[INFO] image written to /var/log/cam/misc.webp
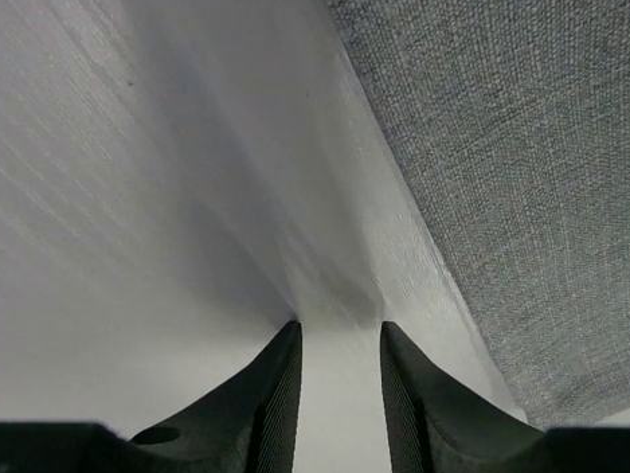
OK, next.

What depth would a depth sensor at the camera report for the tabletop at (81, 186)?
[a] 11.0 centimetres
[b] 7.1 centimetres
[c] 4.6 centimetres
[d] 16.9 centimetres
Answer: [a] 11.0 centimetres
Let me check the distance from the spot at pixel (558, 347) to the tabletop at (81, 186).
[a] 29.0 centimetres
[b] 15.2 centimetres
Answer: [b] 15.2 centimetres
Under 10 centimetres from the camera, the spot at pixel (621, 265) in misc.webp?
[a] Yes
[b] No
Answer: [b] No
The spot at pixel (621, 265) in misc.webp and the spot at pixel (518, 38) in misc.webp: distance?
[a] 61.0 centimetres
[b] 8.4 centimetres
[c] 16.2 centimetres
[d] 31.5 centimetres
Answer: [b] 8.4 centimetres
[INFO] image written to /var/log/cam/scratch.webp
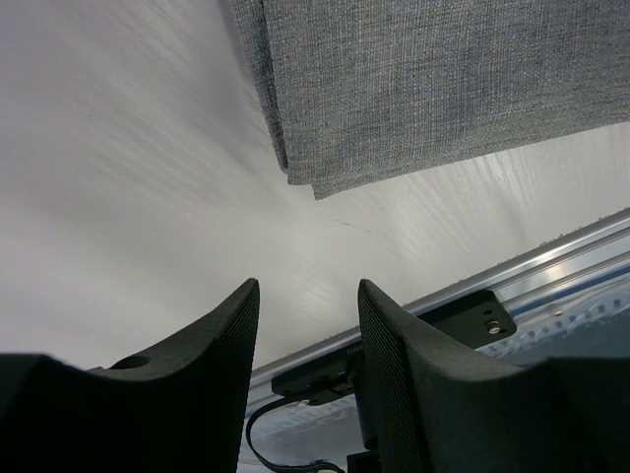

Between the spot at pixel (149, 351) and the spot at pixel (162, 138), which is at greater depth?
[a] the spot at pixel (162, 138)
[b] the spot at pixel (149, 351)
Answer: [a] the spot at pixel (162, 138)
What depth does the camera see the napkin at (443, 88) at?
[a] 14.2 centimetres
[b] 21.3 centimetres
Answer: [a] 14.2 centimetres
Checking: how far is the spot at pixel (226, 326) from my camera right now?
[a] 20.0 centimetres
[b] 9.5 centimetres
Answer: [b] 9.5 centimetres
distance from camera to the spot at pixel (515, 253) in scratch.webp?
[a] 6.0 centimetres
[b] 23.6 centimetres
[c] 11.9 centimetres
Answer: [b] 23.6 centimetres
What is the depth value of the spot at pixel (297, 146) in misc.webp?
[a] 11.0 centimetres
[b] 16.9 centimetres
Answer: [a] 11.0 centimetres
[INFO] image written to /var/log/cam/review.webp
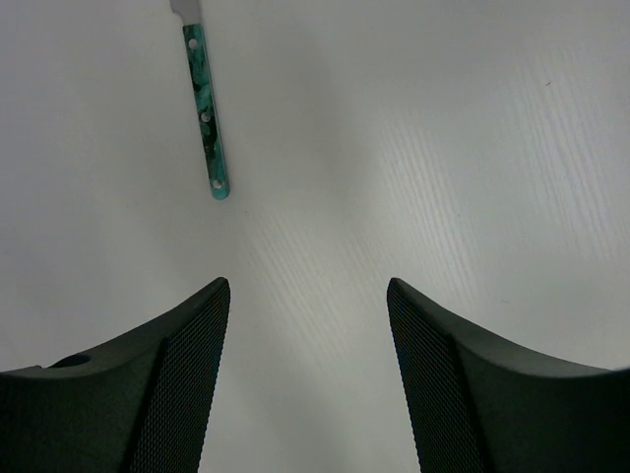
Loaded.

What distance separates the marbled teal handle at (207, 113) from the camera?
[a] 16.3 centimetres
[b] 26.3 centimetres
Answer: [b] 26.3 centimetres
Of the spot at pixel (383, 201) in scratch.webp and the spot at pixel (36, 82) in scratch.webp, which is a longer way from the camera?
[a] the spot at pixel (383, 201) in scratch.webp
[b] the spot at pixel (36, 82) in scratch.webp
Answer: [a] the spot at pixel (383, 201) in scratch.webp
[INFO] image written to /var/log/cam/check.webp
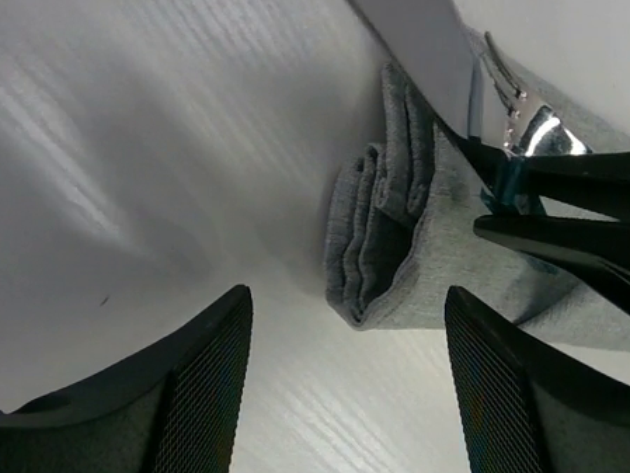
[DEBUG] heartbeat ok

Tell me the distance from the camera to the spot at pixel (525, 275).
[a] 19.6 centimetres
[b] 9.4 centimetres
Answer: [a] 19.6 centimetres
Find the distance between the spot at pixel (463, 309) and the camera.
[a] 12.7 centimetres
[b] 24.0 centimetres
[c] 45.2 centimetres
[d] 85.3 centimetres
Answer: [a] 12.7 centimetres
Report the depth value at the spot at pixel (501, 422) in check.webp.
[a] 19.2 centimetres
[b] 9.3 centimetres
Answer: [b] 9.3 centimetres
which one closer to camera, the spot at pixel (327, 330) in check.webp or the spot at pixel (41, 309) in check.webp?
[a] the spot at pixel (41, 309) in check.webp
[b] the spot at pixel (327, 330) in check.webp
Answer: [a] the spot at pixel (41, 309) in check.webp
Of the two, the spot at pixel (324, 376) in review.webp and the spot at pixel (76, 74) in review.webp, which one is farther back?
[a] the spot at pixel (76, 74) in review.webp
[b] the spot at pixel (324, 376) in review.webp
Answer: [b] the spot at pixel (324, 376) in review.webp
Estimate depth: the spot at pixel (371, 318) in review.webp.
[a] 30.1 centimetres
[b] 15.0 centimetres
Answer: [a] 30.1 centimetres
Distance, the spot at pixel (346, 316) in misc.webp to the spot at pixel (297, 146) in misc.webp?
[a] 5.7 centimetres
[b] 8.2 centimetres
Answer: [a] 5.7 centimetres
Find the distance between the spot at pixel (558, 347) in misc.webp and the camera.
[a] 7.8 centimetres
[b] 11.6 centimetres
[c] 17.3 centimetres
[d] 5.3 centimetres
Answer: [c] 17.3 centimetres
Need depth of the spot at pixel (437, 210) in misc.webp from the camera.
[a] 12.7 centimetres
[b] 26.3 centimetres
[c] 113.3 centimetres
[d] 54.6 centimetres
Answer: [a] 12.7 centimetres
